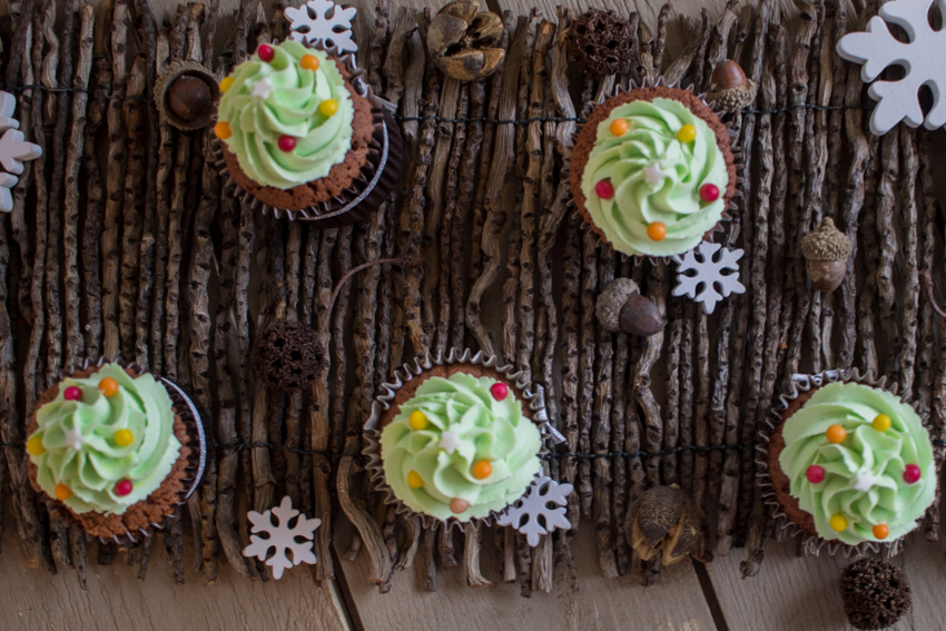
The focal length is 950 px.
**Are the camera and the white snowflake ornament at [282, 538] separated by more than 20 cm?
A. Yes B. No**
A

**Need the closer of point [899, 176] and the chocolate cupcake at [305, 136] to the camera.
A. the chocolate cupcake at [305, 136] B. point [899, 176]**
A

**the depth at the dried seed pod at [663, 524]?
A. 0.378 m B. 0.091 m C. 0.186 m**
A

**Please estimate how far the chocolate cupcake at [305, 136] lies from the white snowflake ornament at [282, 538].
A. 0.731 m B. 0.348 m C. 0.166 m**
C

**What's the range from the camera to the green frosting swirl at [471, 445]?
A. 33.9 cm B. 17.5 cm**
A

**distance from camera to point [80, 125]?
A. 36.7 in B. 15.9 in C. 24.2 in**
B

